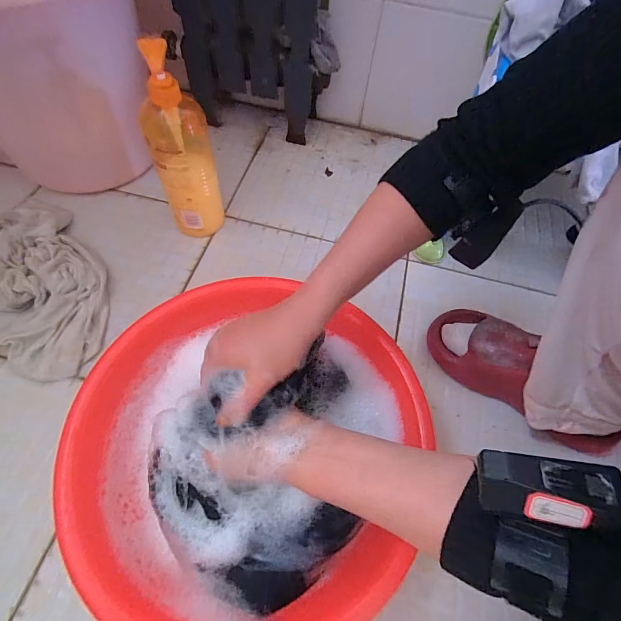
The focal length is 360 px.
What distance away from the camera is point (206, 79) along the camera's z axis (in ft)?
2.286

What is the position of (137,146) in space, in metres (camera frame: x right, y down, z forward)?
(-0.284, -0.268, 0.588)

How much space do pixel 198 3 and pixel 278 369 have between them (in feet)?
2.300

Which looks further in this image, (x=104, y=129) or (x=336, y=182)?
(x=336, y=182)

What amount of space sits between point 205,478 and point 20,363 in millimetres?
326

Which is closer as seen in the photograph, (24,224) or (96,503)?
(96,503)

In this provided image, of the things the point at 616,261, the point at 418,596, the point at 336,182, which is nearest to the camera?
the point at 616,261

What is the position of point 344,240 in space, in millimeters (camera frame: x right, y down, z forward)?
(29, -60, 310)

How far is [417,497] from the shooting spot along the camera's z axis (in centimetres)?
24.0

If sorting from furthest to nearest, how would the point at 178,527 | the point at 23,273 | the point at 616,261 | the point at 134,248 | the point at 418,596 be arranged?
the point at 134,248 → the point at 23,273 → the point at 418,596 → the point at 178,527 → the point at 616,261

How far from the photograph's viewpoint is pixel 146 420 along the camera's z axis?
0.400m

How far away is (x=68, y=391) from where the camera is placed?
0.453 meters

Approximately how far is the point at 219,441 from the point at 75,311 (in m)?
0.331

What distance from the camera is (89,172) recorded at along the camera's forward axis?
582 millimetres

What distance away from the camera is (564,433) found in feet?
1.374

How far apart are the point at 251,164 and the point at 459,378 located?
52.2cm

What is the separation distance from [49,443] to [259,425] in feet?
0.966

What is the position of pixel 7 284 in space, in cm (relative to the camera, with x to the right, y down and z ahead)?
(-40.3, -3.4, 47.7)

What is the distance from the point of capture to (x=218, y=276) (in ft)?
1.806

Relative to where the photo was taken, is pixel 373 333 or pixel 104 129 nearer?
pixel 373 333

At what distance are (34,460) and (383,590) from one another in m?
0.395

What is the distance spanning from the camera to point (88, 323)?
1.606 ft

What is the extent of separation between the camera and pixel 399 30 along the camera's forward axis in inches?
23.61
